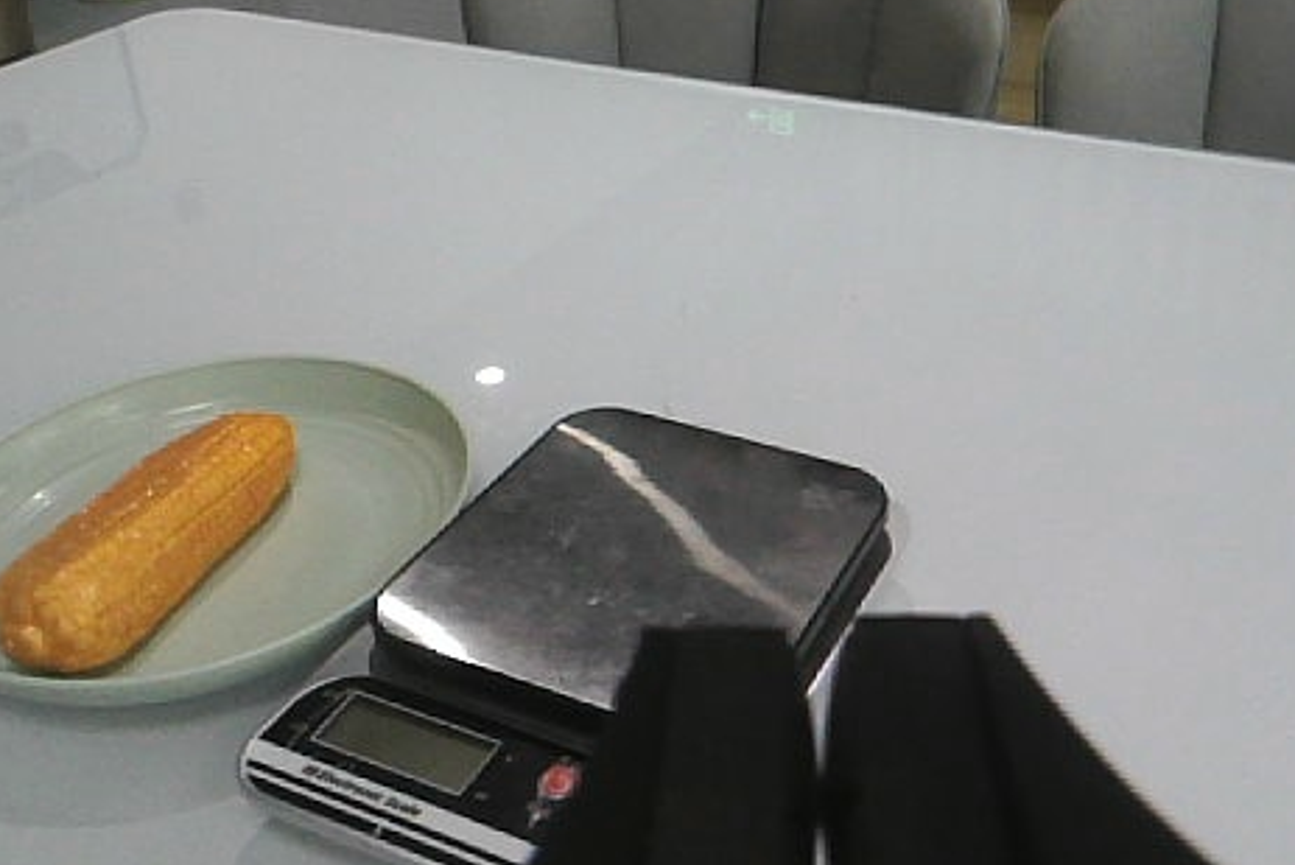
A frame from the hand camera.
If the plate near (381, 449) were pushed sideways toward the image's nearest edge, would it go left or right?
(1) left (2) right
(1) left
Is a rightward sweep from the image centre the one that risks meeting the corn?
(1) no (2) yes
(1) no
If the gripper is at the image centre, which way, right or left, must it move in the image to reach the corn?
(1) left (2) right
(1) left
